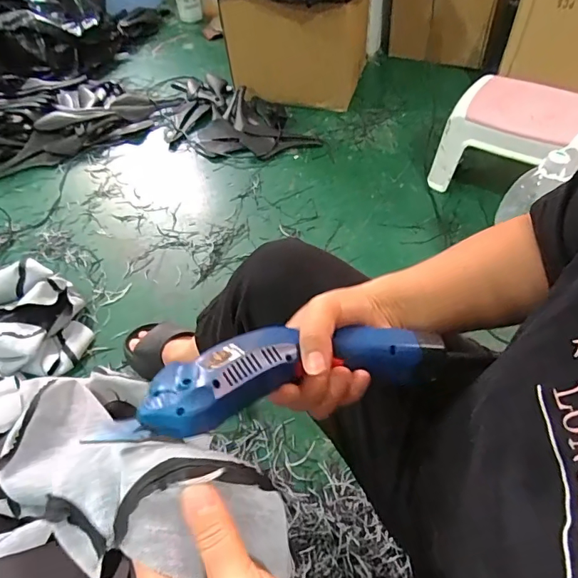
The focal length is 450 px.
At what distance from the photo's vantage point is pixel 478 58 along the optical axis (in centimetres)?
139.7

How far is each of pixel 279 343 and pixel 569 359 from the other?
0.175 meters

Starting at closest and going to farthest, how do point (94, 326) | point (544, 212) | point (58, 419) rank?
point (544, 212) → point (58, 419) → point (94, 326)

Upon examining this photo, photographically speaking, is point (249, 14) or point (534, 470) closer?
point (534, 470)

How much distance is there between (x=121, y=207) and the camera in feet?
3.850

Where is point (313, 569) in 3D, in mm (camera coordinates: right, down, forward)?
(34, 392, 631)

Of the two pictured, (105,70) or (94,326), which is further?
(105,70)

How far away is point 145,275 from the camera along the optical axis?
103.0 cm

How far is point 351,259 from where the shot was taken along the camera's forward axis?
1017mm

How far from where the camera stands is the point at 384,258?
3.334 ft

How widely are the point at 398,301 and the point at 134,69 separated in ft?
4.948

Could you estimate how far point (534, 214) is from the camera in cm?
38.2

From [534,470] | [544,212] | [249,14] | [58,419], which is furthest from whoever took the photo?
[249,14]

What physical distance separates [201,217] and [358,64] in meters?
0.659

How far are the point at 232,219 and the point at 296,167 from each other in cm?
23.6

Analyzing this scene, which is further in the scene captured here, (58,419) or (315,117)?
(315,117)

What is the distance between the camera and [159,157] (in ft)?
4.208

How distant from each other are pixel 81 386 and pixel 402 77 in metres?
1.279

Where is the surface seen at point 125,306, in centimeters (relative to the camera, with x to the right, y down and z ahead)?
(-35.5, 3.7, 98.1)

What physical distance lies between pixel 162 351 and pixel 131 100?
36.70 inches

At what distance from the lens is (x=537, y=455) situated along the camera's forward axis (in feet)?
0.781

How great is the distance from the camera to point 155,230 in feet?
3.635

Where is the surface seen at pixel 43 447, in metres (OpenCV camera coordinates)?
(-0.377, 0.243, 0.693)
